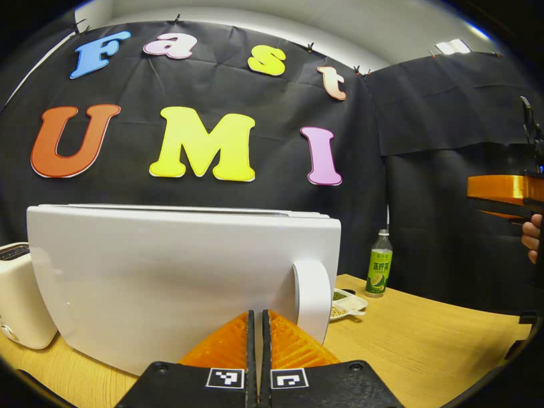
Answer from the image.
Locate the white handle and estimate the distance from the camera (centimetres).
(312,297), 12 centimeters
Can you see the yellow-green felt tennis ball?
no
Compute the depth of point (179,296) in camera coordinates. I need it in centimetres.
12
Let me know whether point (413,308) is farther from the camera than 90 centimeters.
no
